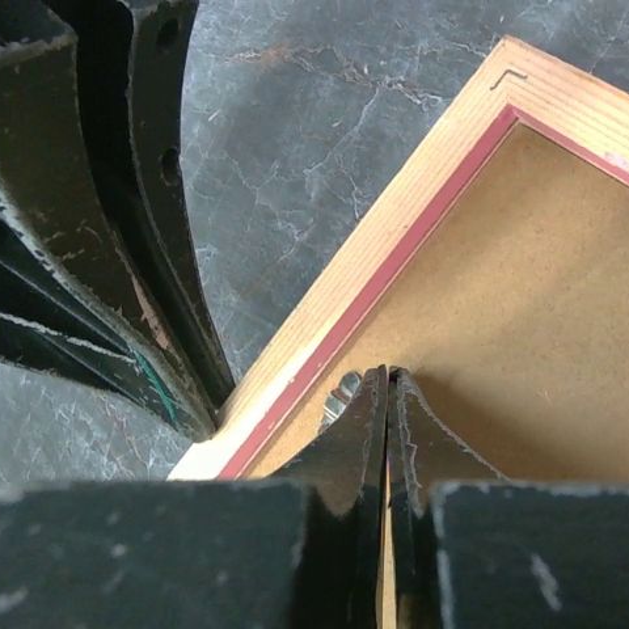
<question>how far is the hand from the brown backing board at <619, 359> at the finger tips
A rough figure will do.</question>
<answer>57 mm</answer>
